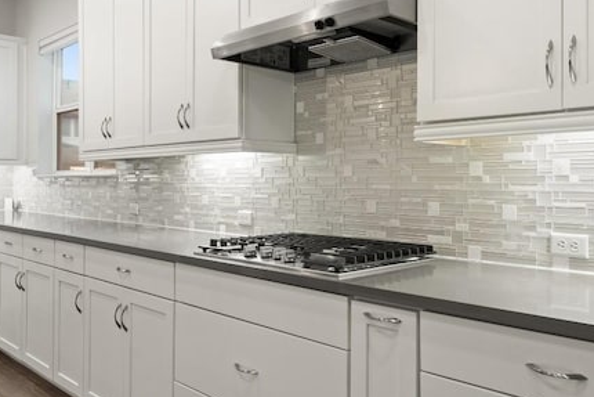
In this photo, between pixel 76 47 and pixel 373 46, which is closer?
pixel 373 46

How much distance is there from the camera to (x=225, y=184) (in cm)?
302

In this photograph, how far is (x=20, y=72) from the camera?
522 cm

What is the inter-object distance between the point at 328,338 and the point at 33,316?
7.82ft

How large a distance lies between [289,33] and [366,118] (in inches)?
20.2

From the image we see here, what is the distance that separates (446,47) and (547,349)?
0.94 meters

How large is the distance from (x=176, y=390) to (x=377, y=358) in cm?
106

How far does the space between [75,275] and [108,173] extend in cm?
124

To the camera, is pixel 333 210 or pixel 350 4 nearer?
pixel 350 4

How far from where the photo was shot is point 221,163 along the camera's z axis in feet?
9.92

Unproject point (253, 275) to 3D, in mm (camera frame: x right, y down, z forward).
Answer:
(-143, 255, 1849)

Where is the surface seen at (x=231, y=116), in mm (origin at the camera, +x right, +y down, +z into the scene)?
(-291, -363, 2454)

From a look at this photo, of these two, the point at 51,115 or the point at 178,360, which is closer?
the point at 178,360

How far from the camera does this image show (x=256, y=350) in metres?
1.87

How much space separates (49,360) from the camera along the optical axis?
3.17 metres

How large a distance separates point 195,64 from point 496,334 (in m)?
1.92

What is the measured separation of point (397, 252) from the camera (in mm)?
1906

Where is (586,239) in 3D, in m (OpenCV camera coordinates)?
(0.89, 0.13, 1.68)

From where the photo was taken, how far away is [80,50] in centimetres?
357

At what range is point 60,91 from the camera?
499cm

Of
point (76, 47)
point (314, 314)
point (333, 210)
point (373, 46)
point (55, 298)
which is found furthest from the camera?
point (76, 47)

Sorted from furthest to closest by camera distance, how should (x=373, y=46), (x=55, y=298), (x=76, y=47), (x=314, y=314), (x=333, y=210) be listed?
(x=76, y=47) → (x=55, y=298) → (x=333, y=210) → (x=373, y=46) → (x=314, y=314)

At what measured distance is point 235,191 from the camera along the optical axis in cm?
296
